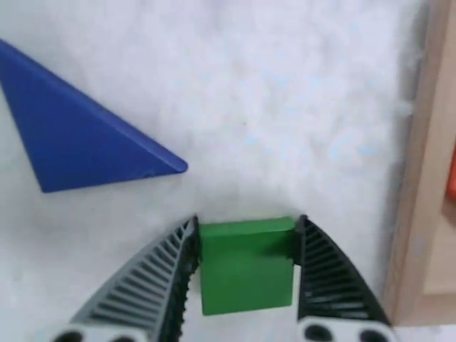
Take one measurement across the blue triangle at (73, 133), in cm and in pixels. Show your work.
Physical size ≈ 3.3 cm
Opposite edges: (39, 185), (95, 101)
Size in pixels = sqrt((95 - 39)^2 + (185 - 101)^2) = 101 px
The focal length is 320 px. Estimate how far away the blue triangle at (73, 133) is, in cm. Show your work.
Distance from the camera = focal length * physical size / size in pixels = 320 * 3.3 / 101 = 10.5 cm
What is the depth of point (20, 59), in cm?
9.0
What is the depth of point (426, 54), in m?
0.098
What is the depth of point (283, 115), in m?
0.105
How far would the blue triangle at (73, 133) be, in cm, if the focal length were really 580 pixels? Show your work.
Distance from the camera = focal length * physical size / size in pixels = 580 * 3.3 / 101 = 19.0 cm
